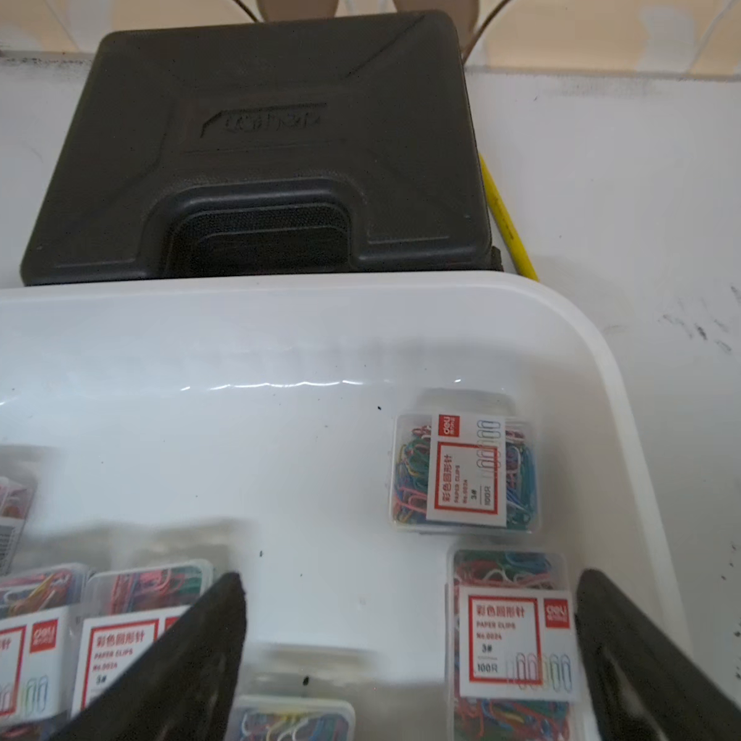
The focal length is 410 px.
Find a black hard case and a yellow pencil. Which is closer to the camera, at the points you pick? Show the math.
Black hard case: pixel (266, 161), depth ≈ 22.2 cm
Yellow pencil: pixel (504, 217), depth ≈ 28.0 cm
Comparison: 22.2 < 28.0
Answer: black hard case
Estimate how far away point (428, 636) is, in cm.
18.3
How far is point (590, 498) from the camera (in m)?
0.18
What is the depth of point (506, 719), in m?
0.16
